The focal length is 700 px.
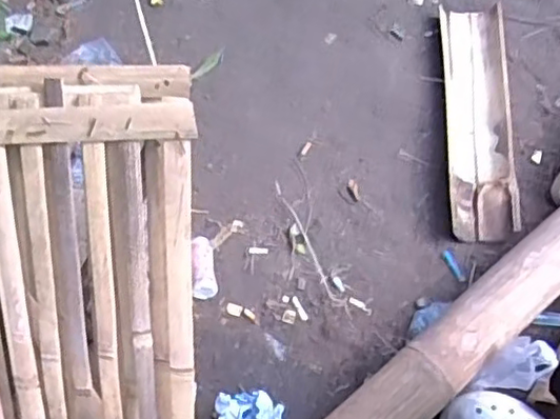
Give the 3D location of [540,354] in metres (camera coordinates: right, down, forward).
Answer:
(0.295, 0.165, 0.788)

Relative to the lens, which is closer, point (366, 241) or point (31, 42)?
point (366, 241)

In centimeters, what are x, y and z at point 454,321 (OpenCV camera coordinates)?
(20.8, 13.5, 83.1)

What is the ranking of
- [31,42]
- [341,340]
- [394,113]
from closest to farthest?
[341,340] → [394,113] → [31,42]

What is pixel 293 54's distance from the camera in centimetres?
125.5

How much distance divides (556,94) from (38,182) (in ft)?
2.84

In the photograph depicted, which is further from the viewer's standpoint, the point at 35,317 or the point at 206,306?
the point at 206,306

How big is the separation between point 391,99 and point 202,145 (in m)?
0.32

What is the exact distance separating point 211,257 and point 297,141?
27.6 cm

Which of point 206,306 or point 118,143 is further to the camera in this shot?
point 206,306

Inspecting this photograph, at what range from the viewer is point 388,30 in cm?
125.5

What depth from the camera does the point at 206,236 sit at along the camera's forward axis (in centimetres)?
102.0

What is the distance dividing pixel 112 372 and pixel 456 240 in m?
0.54

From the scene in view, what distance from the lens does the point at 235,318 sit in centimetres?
93.2

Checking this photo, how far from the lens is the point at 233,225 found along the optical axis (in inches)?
40.77

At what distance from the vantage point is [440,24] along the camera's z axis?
4.146 ft

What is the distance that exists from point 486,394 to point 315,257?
300mm

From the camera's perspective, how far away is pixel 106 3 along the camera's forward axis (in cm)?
128.1

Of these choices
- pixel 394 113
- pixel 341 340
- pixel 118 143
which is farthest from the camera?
pixel 394 113

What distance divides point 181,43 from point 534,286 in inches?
29.08

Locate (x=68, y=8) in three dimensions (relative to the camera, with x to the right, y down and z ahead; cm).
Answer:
(-39.4, -37.0, 132.4)

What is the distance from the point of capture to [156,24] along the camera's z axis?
1275mm

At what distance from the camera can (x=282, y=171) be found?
109.9 centimetres
